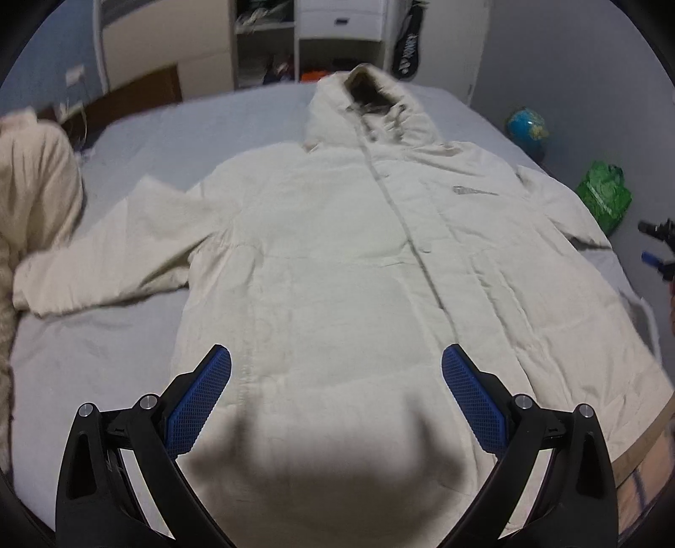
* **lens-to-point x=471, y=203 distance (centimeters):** 33.7
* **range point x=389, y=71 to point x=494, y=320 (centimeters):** 160.5
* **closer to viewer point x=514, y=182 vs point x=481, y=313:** point x=481, y=313
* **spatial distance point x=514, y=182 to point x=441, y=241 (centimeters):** 27.2
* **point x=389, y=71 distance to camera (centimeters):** 117.3
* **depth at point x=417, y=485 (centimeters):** 11.8
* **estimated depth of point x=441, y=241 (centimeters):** 28.7
